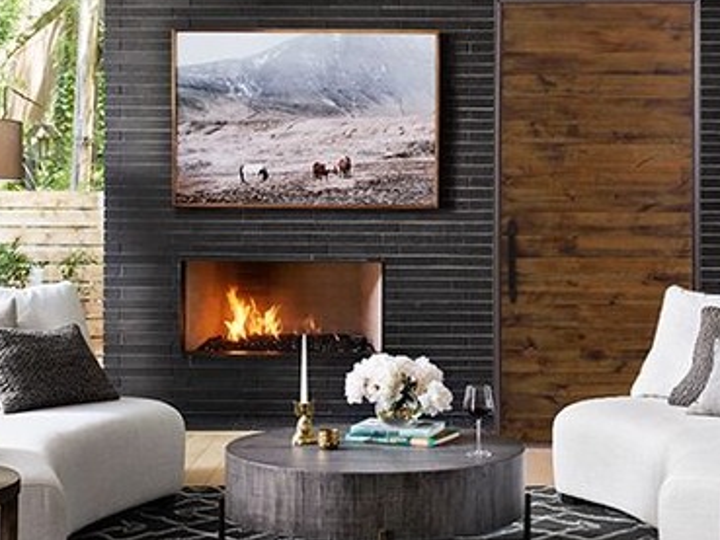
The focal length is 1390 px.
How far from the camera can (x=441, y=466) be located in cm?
417

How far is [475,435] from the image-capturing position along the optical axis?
4690 mm

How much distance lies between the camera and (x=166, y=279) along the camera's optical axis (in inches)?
289

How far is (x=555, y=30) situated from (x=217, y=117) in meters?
1.84

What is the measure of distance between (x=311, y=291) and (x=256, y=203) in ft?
1.93

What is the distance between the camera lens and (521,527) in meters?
5.18

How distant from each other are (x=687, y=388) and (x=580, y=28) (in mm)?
2625

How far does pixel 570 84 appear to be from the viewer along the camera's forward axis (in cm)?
735

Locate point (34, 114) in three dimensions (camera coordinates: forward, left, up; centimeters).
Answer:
(739, 175, 84)

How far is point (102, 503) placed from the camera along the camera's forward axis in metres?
4.88

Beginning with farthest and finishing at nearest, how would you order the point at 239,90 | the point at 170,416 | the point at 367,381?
1. the point at 239,90
2. the point at 170,416
3. the point at 367,381

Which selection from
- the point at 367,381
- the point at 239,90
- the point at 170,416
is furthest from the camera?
the point at 239,90

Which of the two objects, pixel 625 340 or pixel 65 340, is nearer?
pixel 65 340

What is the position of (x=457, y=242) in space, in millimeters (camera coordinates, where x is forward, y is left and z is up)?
(7342, -514, 144)

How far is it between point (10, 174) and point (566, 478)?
3034 mm

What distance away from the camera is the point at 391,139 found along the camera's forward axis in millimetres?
7299

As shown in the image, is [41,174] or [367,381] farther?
[41,174]

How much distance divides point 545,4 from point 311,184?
5.12 ft

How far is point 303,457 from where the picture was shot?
14.1ft

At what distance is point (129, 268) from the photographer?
734 cm

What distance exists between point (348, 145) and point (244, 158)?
0.55 metres

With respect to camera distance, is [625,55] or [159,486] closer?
[159,486]

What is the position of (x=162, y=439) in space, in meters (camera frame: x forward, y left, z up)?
(5.37, 0.76, -0.66)
